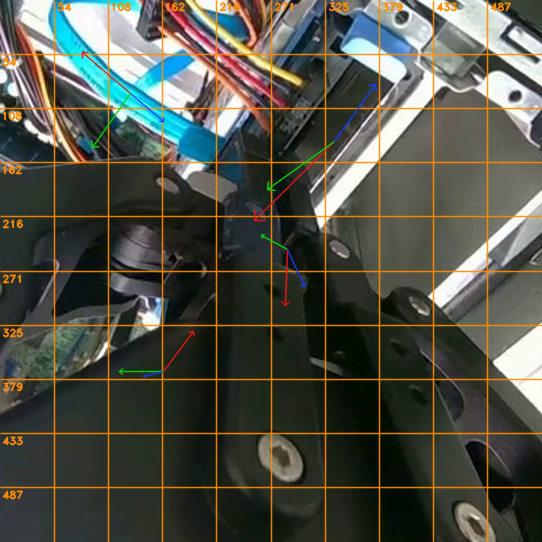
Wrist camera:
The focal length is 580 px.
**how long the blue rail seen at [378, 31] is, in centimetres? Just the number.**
1.7

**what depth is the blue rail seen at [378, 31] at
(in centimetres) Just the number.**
14.2

